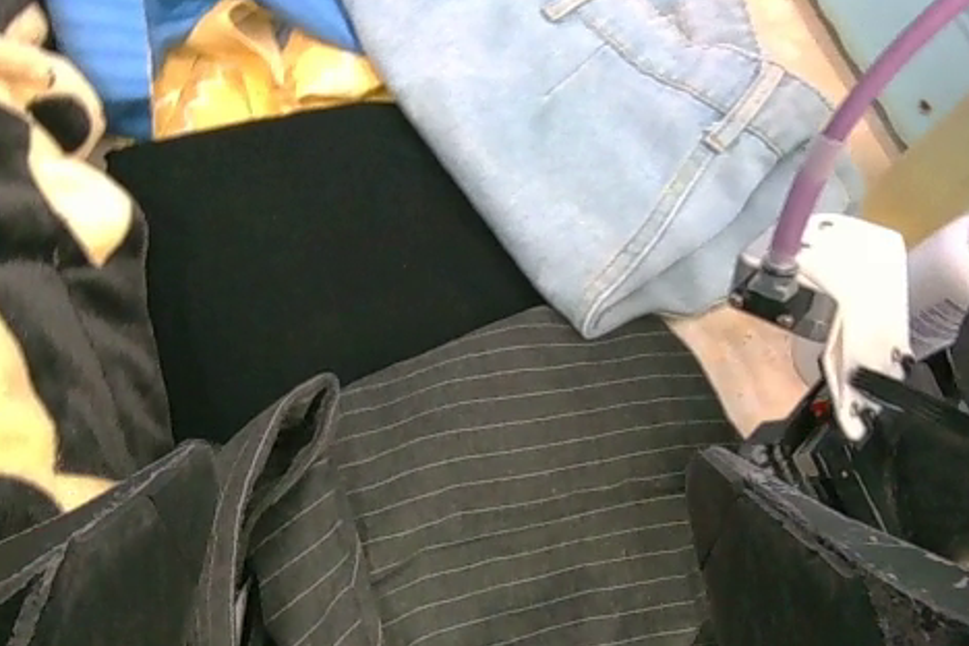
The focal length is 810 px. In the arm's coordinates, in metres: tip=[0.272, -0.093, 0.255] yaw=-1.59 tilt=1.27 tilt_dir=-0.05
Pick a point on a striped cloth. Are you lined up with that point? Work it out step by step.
Striped cloth: at (541, 487)
Going straight down, the gripper lands at: (412, 593)
Error right in the image ≈ 0.054 m
Error up in the image ≈ 0.046 m
Image right, in the arm's axes = (cos(yaw), sin(yaw)) = (cos(-1.59), sin(-1.59)) = (-0.019, -1.000)
Image up, in the arm's axes = (-sin(yaw), cos(yaw)) = (1.000, -0.019)
Move = error right × image right + error up × image up = 0.054 × (-0.019, -1.000) + 0.046 × (1.000, -0.019) = (0.045, -0.055) m
Goal = tip + move = (0.272, -0.093) + (0.045, -0.055) = (0.317, -0.148) m
Distance to move = √(0.045² + (-0.055)²) = 0.071 m
Lined up (within 0.02 m)? 0.071 ≥ 0.02, so no
